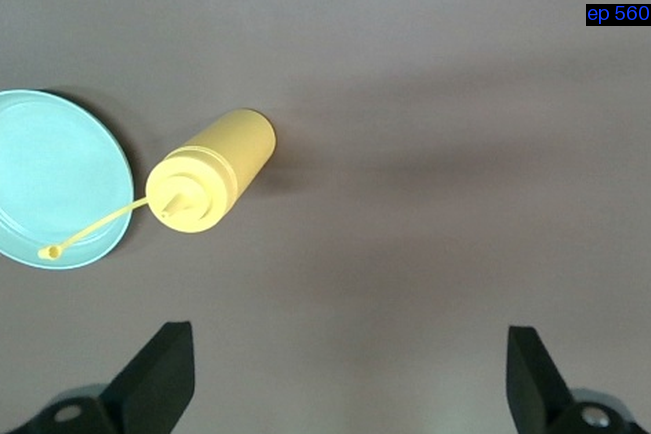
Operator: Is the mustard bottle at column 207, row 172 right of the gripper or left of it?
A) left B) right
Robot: A)
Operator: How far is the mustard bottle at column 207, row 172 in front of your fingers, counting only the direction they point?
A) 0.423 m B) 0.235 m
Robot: B)
